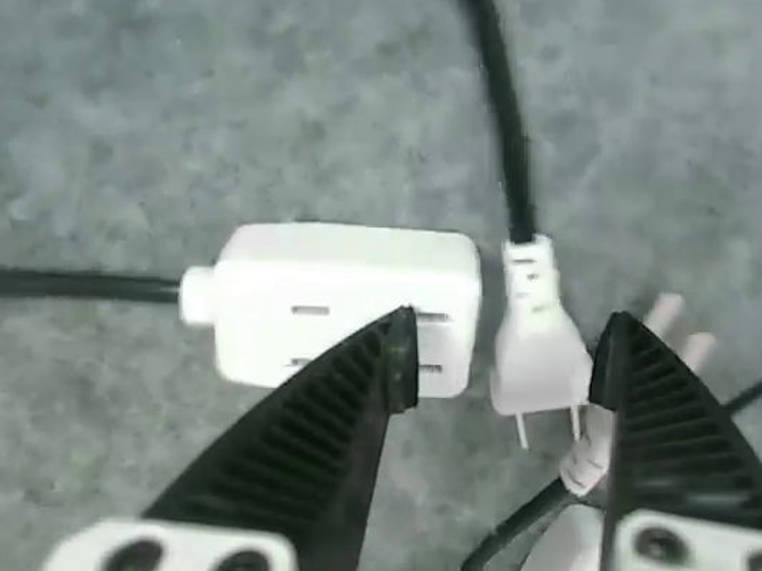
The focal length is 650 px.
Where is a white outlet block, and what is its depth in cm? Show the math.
Pixel: (343, 299)
Opposite edges: (178, 298), (478, 316)
Size in pixels = √((478 − 178)² + (316 − 298)²) = 301 px
True size ≈ 6.3 cm
Distance = focal length × true size / size in pixels = 650 × 6.3 / 301 = 13.6 cm
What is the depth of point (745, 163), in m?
0.146
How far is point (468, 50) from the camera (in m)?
0.128
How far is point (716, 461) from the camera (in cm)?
9.0
